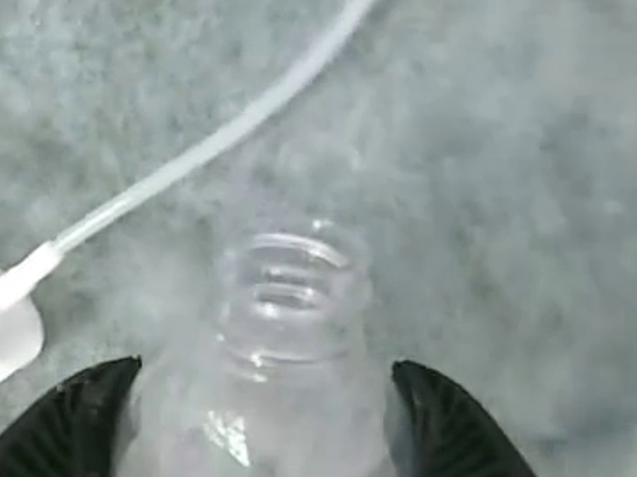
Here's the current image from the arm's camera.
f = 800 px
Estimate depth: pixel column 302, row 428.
about 133 mm
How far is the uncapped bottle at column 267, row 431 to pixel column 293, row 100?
about 57 mm
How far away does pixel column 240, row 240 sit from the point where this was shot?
about 146 mm
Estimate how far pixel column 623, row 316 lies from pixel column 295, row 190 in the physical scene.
about 69 mm
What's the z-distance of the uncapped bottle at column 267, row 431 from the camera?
about 133 mm
